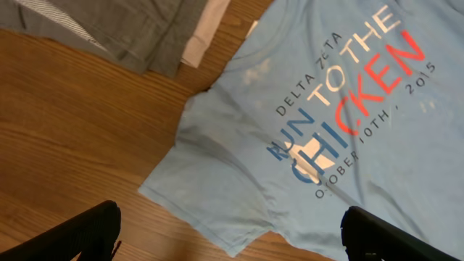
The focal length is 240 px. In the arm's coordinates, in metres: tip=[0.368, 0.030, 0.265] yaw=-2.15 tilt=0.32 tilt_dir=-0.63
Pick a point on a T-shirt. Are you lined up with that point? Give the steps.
T-shirt: pixel (321, 131)
Spot straight below the gripper: (229, 128)
Error right in the image ≈ 0.142 m
Error up in the image ≈ -0.003 m
Image right, in the arm's axes = (cos(yaw), sin(yaw)) = (cos(-2.15), sin(-2.15)) = (-0.547, -0.837)
Image up, in the arm's axes = (-sin(yaw), cos(yaw)) = (0.837, -0.547)
Move = error right · image right + error up · image up = 0.142 · (-0.547, -0.837) + (-0.003) · (0.837, -0.547) = (-0.080, -0.117) m
New position = tip + move = (0.368, 0.030) + (-0.080, -0.117) = (0.288, -0.087) m
Distance to move = √((-0.080)² + (-0.117)²) = 0.142 m
Lined up (within 0.02 m)? 0.142 ≥ 0.02, so no
